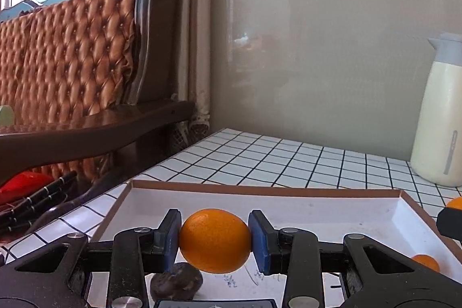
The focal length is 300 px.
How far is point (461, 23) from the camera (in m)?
0.44
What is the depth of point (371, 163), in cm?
52.9
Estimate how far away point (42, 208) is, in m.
0.52
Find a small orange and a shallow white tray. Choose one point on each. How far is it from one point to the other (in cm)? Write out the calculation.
Small orange: pixel (214, 239), depth ≈ 12.5 cm
Shallow white tray: pixel (387, 216), depth ≈ 32.2 cm
Offset across the image ≈ 21.7 cm
Depth offset = 32.2 - 12.5 = 19.7 cm
Distance = √(offset across the image² + depth offset²) = √(21.7² + 19.7²) = 29.3 cm
